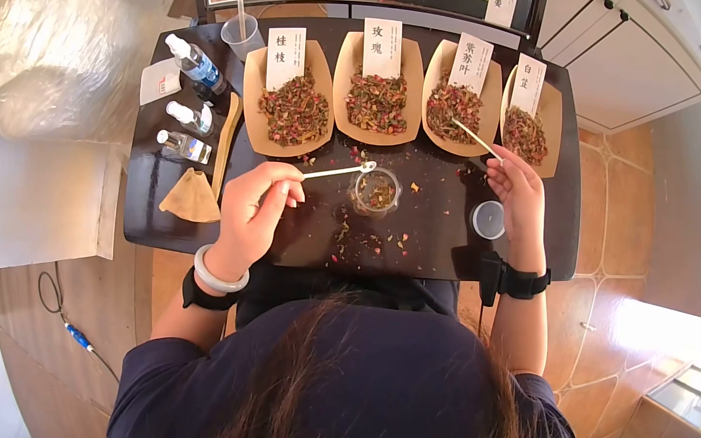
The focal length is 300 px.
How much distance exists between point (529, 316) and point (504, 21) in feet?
1.574

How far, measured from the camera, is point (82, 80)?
0.351 meters

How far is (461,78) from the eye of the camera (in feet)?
1.305

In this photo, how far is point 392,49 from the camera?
383mm

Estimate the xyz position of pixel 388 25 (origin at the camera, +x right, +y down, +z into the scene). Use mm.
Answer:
(64, -282, 369)

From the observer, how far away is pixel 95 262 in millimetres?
1023

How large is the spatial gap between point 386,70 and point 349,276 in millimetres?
300

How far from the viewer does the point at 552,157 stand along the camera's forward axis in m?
0.391

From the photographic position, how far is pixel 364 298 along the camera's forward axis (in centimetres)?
41.2

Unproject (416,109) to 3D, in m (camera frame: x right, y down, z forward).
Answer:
(0.093, -0.149, 0.384)

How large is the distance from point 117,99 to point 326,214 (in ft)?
1.724

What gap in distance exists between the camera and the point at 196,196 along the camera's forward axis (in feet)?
1.274

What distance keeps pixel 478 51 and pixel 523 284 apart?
339 millimetres

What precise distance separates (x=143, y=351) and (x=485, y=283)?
1.384 feet

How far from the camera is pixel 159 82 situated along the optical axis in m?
0.390

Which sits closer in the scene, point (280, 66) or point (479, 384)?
point (479, 384)

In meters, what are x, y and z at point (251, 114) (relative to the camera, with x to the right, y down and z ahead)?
(-0.135, -0.146, 0.380)

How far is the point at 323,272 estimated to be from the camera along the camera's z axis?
41.3 centimetres

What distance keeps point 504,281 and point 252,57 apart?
0.462m
